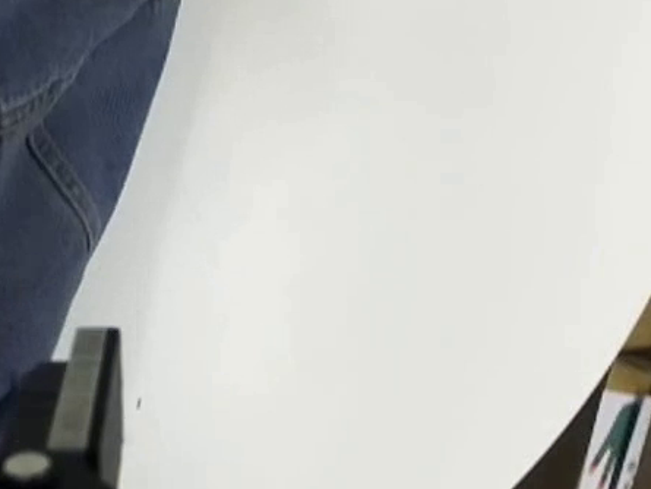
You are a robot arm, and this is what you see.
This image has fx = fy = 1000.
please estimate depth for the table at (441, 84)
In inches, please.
Roughly 30.5 in.
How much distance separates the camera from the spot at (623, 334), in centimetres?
Roughly 98.3 cm.
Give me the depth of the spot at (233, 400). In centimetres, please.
Roughly 71.2 cm.
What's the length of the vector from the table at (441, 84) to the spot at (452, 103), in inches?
Roughly 0.8 in.
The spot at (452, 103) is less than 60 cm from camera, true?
Nope.
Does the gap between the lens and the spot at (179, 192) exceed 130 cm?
Nope.
